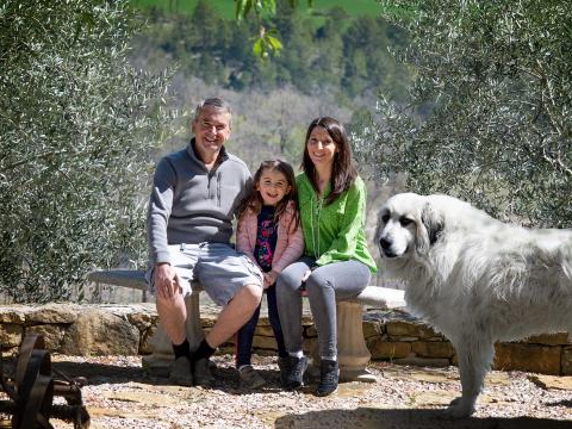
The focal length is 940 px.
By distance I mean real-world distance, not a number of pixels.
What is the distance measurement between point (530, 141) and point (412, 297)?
312cm

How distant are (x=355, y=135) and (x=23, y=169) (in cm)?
300

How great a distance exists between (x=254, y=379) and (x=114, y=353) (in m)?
1.41

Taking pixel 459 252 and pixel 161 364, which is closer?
pixel 459 252

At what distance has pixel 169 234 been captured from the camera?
230 inches

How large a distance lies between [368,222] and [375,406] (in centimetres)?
1512

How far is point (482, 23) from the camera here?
765 centimetres

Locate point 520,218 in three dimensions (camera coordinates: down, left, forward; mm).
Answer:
(37, -2099, 8368)

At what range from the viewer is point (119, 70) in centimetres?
949

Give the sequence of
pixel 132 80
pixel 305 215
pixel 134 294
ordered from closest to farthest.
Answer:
pixel 305 215 < pixel 132 80 < pixel 134 294

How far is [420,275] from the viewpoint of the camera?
199 inches

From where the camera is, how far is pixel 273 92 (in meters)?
34.9

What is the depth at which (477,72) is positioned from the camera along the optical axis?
7.94 metres

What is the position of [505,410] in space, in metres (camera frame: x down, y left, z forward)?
(1.11, -1.25, 5.30)

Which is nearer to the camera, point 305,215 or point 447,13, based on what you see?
point 305,215

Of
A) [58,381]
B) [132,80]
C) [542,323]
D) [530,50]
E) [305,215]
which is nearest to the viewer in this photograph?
[58,381]

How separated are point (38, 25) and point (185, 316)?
297 cm

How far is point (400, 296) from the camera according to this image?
19.1 feet

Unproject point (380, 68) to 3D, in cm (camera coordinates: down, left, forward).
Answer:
(-607, -394, 3898)

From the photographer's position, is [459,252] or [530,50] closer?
[459,252]

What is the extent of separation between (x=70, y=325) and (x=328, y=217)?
2.10 m

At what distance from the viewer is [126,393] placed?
5411mm

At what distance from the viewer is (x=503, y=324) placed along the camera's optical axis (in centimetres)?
483
